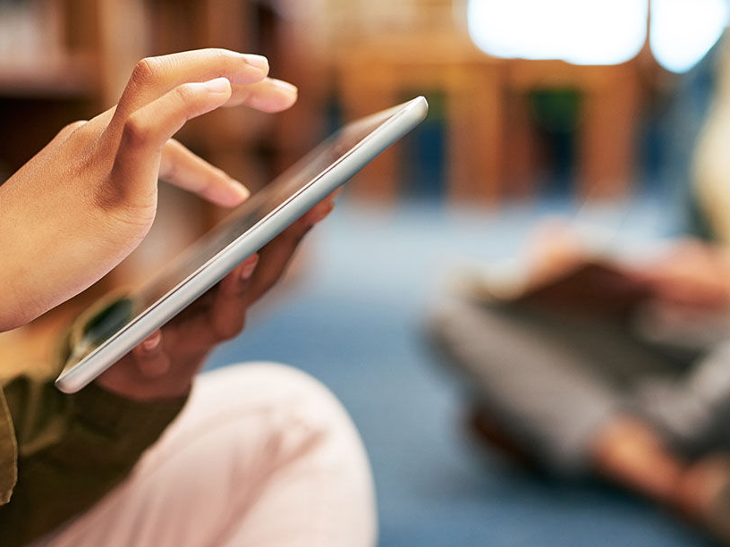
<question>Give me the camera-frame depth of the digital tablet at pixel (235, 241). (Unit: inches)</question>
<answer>22.2 in</answer>
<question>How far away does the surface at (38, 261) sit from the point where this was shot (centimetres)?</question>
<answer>54.7 cm</answer>
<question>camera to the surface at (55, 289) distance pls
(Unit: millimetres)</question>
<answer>553 mm</answer>
